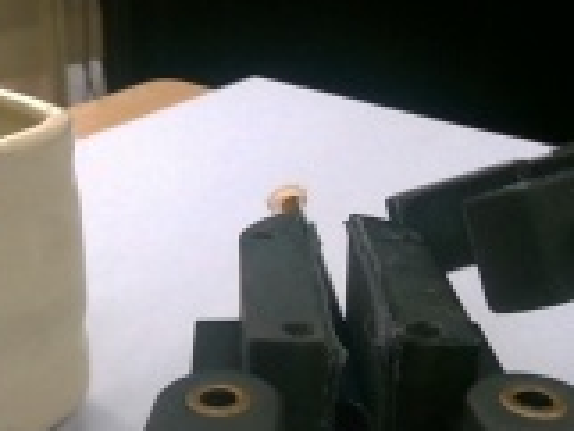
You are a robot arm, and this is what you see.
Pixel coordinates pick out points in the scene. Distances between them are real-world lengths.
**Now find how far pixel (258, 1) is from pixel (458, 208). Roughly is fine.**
122 centimeters.

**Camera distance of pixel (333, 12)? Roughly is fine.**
124 centimeters.

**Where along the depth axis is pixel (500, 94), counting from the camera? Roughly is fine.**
109 centimeters.

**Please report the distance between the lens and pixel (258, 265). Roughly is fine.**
10 centimeters.

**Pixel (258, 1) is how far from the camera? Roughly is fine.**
133 centimeters.

